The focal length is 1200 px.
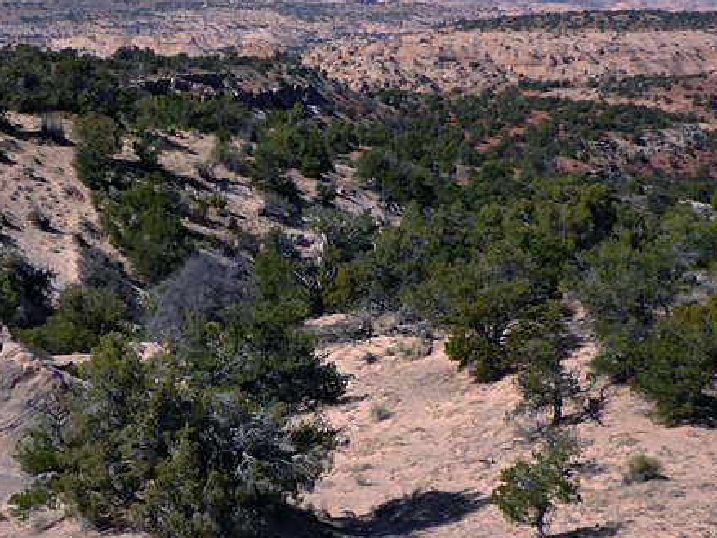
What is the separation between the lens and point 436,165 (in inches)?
2416

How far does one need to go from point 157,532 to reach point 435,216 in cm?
2709

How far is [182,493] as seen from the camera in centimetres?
1683

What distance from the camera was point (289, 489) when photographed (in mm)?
17950

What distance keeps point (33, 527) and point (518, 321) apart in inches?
508

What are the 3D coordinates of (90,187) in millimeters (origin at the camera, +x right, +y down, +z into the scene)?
(-10142, -3092, 44964)

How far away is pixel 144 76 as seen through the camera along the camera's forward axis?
217 ft

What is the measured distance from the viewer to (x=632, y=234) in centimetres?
3804

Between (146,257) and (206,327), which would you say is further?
(146,257)

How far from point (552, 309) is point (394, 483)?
22.0 ft

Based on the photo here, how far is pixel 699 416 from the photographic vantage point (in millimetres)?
22134

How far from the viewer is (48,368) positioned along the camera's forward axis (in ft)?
68.1

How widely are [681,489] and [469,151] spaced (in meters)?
52.0

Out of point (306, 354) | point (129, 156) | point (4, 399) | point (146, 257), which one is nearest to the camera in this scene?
point (4, 399)

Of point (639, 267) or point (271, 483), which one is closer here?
point (271, 483)

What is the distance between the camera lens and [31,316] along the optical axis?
34.7m

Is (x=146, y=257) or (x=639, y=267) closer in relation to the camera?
(x=639, y=267)

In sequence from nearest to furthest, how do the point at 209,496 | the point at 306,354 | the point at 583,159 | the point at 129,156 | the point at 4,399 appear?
the point at 209,496
the point at 4,399
the point at 306,354
the point at 129,156
the point at 583,159

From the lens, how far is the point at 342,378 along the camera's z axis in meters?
27.7

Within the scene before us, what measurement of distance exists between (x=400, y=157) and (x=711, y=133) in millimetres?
29441

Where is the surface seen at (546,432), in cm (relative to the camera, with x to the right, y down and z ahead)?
(343, 299, 2234)

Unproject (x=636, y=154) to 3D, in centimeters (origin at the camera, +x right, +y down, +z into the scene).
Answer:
(1693, -702, 7432)

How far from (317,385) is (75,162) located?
76.4 feet
